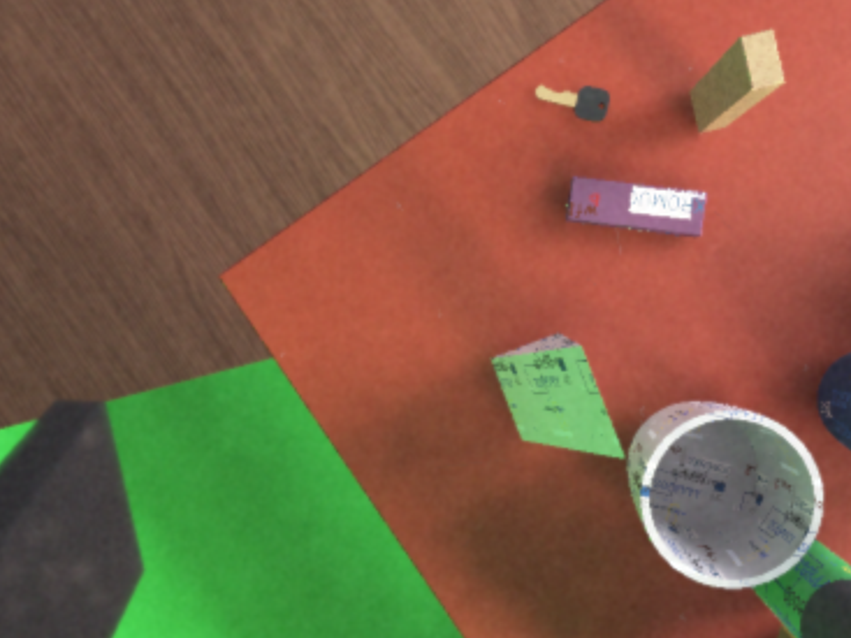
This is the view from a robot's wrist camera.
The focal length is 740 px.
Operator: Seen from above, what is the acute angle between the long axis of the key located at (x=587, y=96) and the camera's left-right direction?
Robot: 14 degrees
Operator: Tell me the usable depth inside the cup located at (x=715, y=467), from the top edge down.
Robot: 0.071 m
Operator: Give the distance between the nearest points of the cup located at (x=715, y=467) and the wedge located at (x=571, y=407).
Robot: 0.025 m
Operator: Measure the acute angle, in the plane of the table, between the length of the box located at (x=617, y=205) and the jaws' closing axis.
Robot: 7 degrees
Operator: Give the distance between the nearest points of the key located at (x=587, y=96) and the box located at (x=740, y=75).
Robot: 0.049 m
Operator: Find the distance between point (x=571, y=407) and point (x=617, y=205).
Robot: 0.143 m
